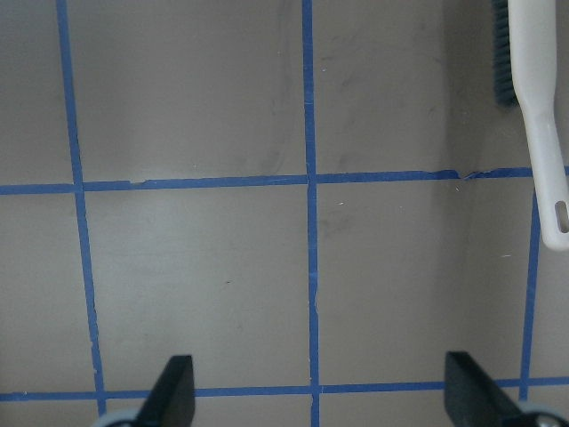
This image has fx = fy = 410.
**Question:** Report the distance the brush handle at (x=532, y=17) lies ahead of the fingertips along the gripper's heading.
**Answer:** 211mm

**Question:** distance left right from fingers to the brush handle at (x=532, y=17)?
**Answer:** right: 199mm

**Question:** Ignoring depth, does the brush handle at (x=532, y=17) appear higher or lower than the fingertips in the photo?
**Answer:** higher

